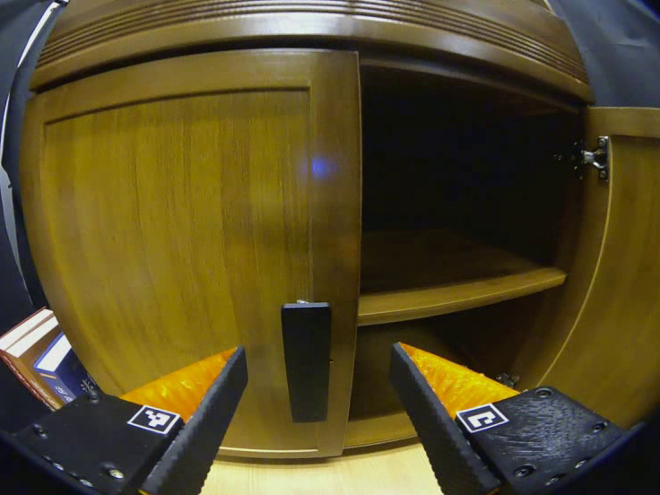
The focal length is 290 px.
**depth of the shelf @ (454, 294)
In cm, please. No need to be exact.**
Roughly 23 cm.

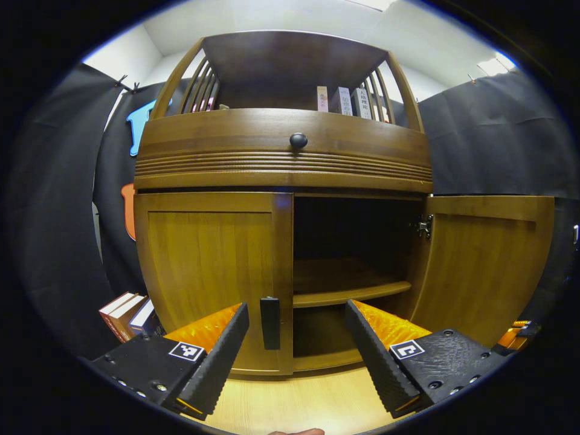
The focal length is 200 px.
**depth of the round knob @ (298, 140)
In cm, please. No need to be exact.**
Roughly 26 cm.

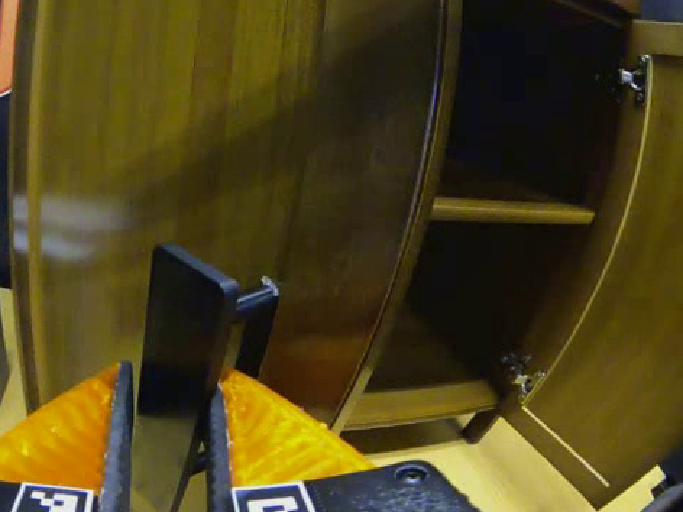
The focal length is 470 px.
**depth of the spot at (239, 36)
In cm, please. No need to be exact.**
Roughly 13 cm.

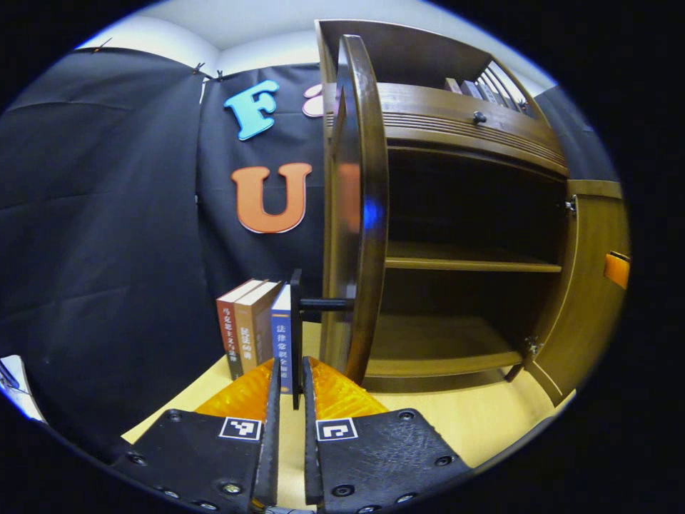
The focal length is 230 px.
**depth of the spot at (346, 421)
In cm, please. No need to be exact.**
Roughly 6 cm.

